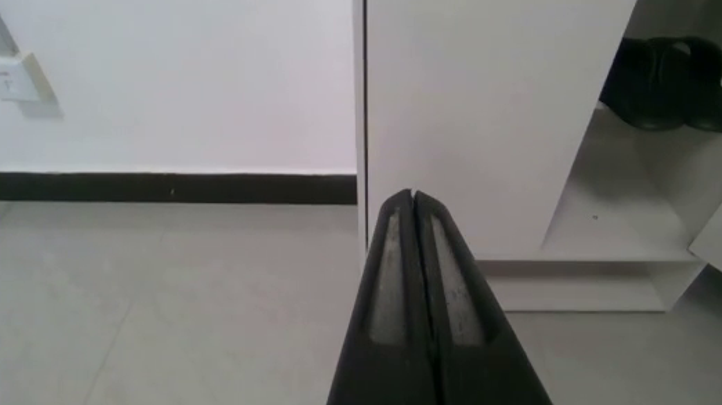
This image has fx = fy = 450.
Estimate depth: the floor @ <143, 332>. Use cm. Reply in plain English. -> I'd estimate 60.7 cm.
The point at <89, 129> closer than 40 cm to the lens? -> Nope.
please estimate depth for the point at <320, 286>
Use cm. Reply in plain English. -> I'd estimate 66.3 cm.
What's the depth of the point at <14, 250> in this frame (cm)? Reply in plain English. -> It's about 71.2 cm away.
What is the Euclidean distance between the floor @ <143, 332> and the point at <86, 125> (cm)? Reply in plain English. -> About 33.4 cm apart.
If you measured from the camera, would the point at <213, 176> or the point at <38, 13> be closer? Reply in plain English. -> Should be the point at <38, 13>.
